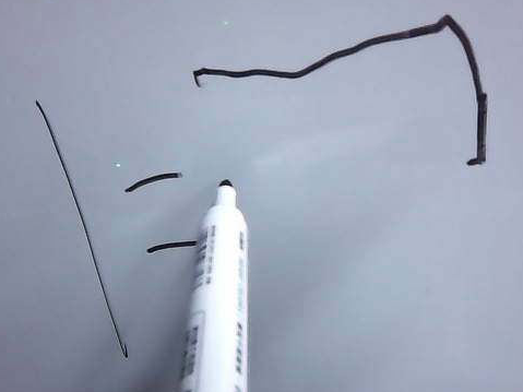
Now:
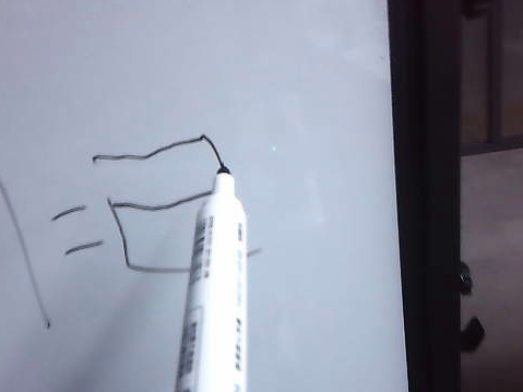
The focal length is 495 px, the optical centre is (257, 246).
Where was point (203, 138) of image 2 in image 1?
[445, 25]
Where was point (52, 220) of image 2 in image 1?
[127, 191]
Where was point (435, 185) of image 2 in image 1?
out of view
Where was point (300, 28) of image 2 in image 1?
out of view
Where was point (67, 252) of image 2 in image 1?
[150, 249]
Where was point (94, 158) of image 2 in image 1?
[197, 74]
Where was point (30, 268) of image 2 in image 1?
[96, 264]
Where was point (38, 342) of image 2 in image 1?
[112, 372]
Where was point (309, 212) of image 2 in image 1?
out of view
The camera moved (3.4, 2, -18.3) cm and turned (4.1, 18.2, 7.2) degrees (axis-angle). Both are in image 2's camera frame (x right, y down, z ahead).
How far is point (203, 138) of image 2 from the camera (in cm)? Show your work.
Same point in image 1: (445, 25)
Lens distortion: small
Corrected for the turn = (445, 25) rotated by (-4.1, -18.2, -7.2) degrees = (253, 67)
Shift in y = 67 − 138 = -71 px
Pixels from centre = 67 − 246 = -179 px
Depth = (focal length × move down − pixels from centre × move ahead) ÷ shift = (495 × 2 − (-179) × (-18.3)) ÷ (-71) = (990 − 3275.7) ÷ (-71) = -2285.7 ÷ (-71) = 32.2 cm
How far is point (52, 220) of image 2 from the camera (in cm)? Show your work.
Same point in image 1: (127, 191)
Lens distortion: small
Corrected for the turn = (127, 191) rotated by (-4.1, -18.2, -7.2) degrees = (-67, 251)
Shift in x = -67 − 52 = -119 px
Pixels from centre = -67 − 257 = -324 px
Depth = (focal length × move right − pixels from centre × move ahead) ÷ shift = (495 × 3.4 − (-324) × (-18.3)) ÷ (-119) = (1683 − 5929.2) ÷ (-119) = -4246.2 ÷ (-119) = 35.7 cm
